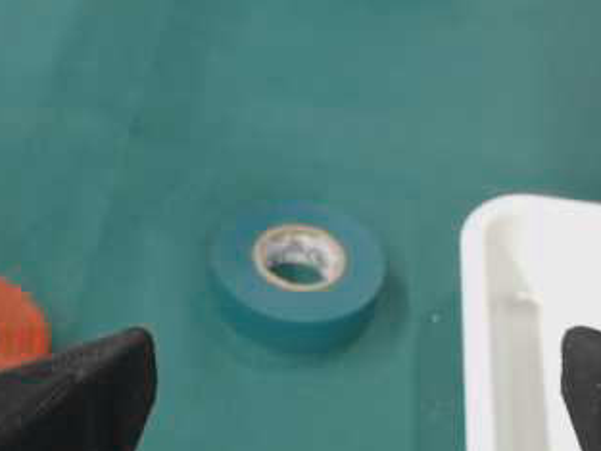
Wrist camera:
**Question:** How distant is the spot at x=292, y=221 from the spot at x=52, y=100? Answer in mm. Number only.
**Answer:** 137

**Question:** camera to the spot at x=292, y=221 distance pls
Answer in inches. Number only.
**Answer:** 20.1

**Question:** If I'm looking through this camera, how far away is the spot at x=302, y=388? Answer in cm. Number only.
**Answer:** 46.9

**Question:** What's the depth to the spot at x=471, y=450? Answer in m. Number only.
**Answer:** 0.405

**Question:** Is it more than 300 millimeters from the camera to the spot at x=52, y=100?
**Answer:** yes

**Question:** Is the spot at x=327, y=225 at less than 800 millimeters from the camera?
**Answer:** yes

